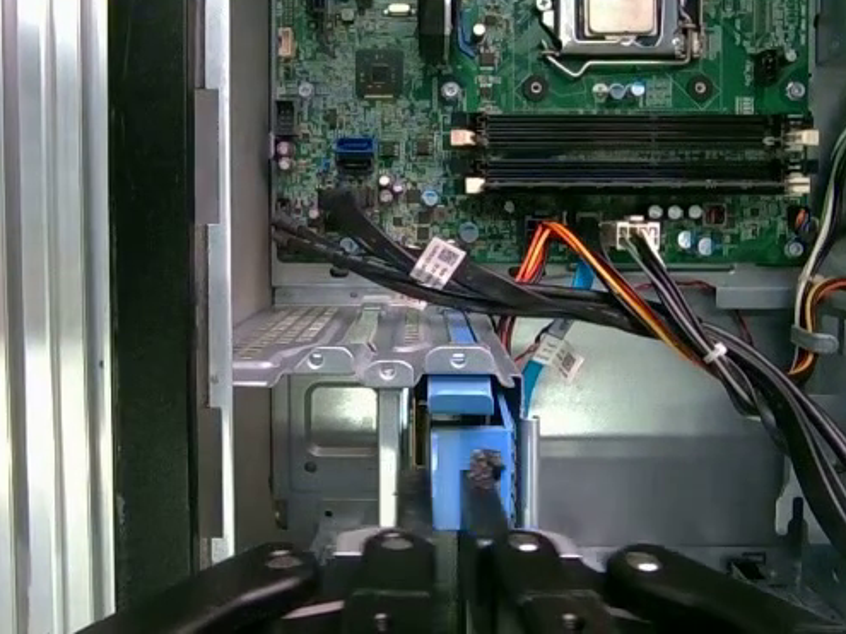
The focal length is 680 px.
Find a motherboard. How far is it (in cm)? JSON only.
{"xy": [544, 14], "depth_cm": 30.7}
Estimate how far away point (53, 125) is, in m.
0.33
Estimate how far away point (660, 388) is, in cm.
32.9
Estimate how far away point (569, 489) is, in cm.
33.0
